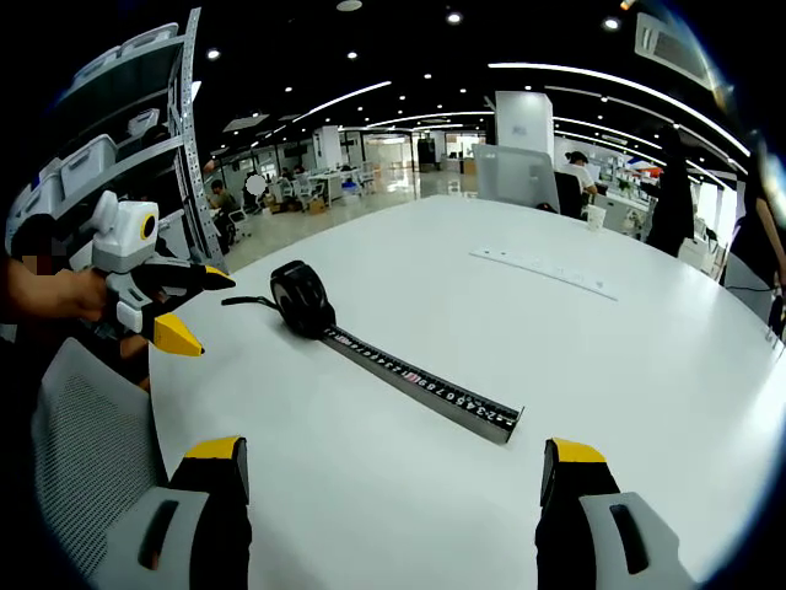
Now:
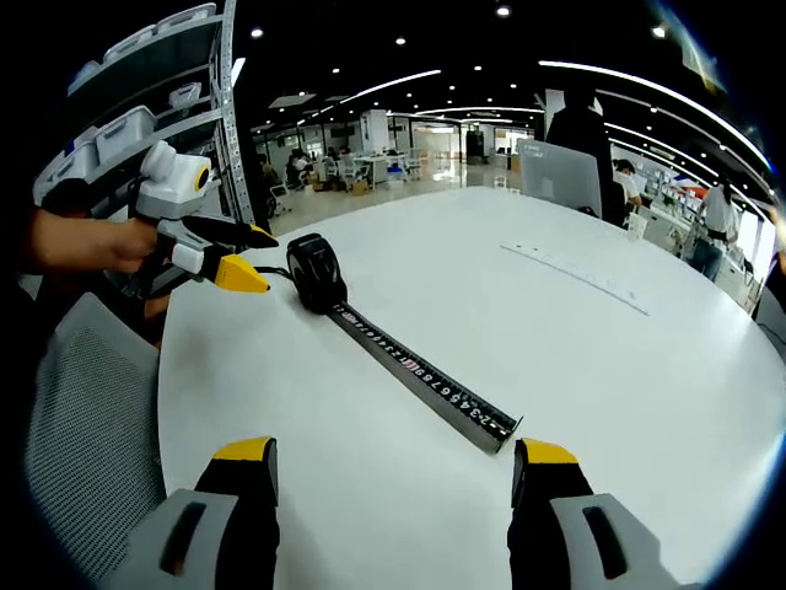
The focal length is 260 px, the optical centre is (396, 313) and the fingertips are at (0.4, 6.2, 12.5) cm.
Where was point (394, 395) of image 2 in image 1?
[401, 406]
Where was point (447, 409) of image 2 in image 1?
[454, 412]
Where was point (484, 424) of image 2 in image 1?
[491, 419]
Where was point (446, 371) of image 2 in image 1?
[447, 379]
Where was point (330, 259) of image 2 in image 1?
[318, 286]
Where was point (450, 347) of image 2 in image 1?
[443, 355]
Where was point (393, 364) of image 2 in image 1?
[395, 378]
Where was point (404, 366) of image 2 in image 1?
[406, 380]
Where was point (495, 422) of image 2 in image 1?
[501, 415]
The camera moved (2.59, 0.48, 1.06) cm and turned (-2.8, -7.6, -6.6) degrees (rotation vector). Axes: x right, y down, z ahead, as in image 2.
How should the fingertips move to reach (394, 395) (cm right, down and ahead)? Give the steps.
Same point in image 1: (401, 406)
Lens distortion: small
Without the rotation = (401, 406) rotated by (2.8, 7.6, 6.6) degrees = (425, 395)
Parallax in x = 425 − 394 = 31 px
Pixels from centre = 425 − 396 = 29 px
Depth = (focal length × move right − pixels from centre × move ahead) ÷ parallax = (260 × 2.59 − 29 × 1.06) ÷ 31 = (673.4 − 30.74) ÷ 31 = 642.66 ÷ 31 = 20.7 cm
Right of the camera ≈ -0.1 cm
Down from the camera ≈ 6.7 cm
Offset = (right, down, depth) − fingertips = (-0.1, 6.7, 20.7) − (0.4, 6.2, 12.5) = (-0.5, 0.5, 8.2) cm
If I closed now, would that point be between the fingertips? no
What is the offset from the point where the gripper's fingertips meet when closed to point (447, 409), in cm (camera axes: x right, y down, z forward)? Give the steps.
Same point in image 1: (454, 412)
Lens distortion: small
Without the rotation = (454, 412) rotated by (2.8, 7.6, 6.6) degrees = (479, 409)
Parallax in x = 479 − 447 = 32 px
Pixels from centre = 479 − 396 = 83 px
Depth = (focal length × move right − pixels from centre × move ahead) ÷ parallax = (260 × 2.59 − 83 × 1.06) ÷ 32 = (673.4 − 87.98) ÷ 32 = 585.42 ÷ 32 = 18.3 cm
Right of the camera ≈ 3.8 cm
Down from the camera ≈ 7.2 cm
Offset = (right, down, depth) − fingertips = (3.8, 7.2, 18.3) − (0.4, 6.2, 12.5) = (3.4, 1.0, 5.8) cm
If I closed now, would that point be between the fingertips? no
